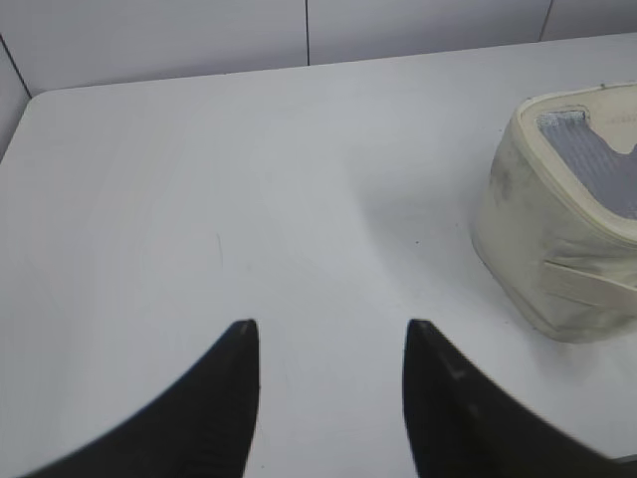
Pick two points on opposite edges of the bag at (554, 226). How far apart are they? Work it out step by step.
Actual size ≈ 19.3 cm
Edge pixels: (554, 95), (554, 339)
Size in pixels = 339 - 95 = 244 px
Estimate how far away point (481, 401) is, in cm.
8.2
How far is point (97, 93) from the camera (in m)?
0.686
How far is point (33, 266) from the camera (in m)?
0.464
